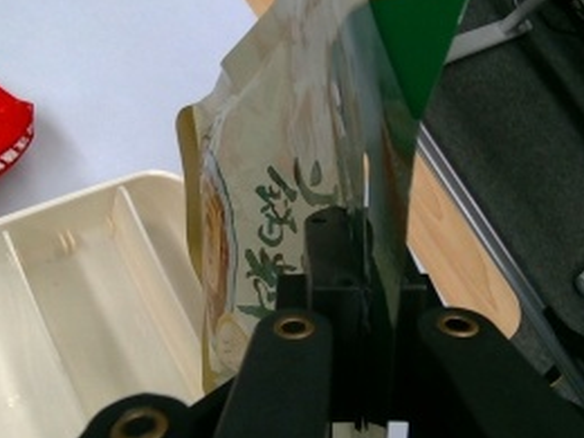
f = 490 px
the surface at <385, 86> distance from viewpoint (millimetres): 67
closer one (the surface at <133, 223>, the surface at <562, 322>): surface at <133, 223>
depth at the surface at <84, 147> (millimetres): 293
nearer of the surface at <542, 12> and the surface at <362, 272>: surface at <362, 272>
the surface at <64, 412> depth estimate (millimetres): 245
